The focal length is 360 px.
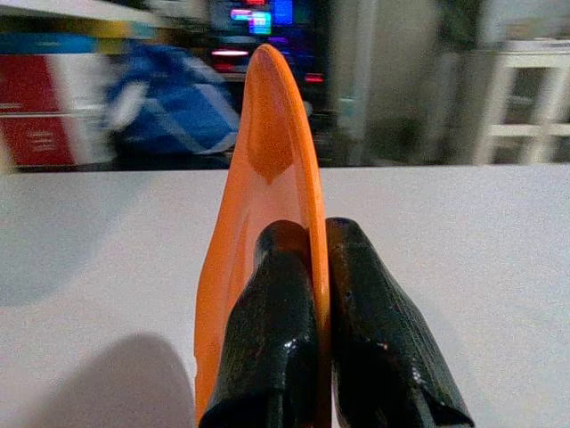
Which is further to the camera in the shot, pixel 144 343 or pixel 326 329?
pixel 144 343

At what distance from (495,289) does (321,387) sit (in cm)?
33.3

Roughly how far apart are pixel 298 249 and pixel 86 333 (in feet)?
0.92

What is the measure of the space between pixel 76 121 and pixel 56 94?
0.06 meters

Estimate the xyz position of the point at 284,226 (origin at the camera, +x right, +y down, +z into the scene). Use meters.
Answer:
(0.000, 0.003, 0.085)

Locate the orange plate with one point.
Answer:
(266, 224)

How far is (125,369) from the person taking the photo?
0.26 m

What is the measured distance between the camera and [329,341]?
0.07m

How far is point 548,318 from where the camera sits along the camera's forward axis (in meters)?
0.30

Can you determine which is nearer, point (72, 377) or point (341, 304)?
point (341, 304)

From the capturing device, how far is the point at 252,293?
0.217 ft

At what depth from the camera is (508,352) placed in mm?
267

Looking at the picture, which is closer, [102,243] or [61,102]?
[102,243]

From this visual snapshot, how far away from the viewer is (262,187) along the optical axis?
16.9 centimetres

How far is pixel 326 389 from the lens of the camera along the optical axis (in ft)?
0.22

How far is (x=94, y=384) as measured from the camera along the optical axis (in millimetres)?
244

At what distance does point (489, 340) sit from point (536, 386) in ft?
0.14

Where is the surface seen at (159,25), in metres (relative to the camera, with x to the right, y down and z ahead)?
(-0.335, -0.494, 0.944)
